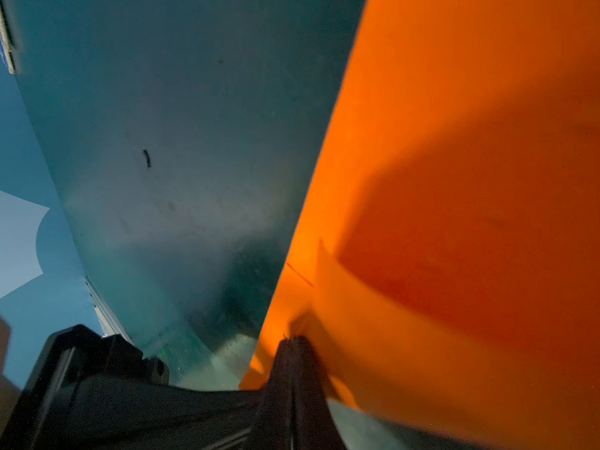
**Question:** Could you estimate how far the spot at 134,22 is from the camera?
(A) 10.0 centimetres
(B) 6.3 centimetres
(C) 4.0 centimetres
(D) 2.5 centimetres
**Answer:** (A)

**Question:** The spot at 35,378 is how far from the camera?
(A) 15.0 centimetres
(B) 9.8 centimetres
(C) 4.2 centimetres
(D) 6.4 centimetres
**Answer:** (B)

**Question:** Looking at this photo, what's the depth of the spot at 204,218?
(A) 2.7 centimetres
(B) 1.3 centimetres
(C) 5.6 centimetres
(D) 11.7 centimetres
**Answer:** (D)

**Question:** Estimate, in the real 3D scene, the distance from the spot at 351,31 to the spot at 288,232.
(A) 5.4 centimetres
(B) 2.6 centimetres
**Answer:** (A)

